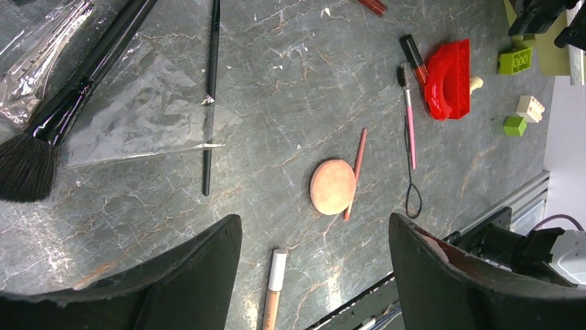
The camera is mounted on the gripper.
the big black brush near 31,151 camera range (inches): 7
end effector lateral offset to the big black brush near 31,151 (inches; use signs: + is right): -6
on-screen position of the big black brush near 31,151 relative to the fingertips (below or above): above
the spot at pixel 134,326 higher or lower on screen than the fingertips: lower
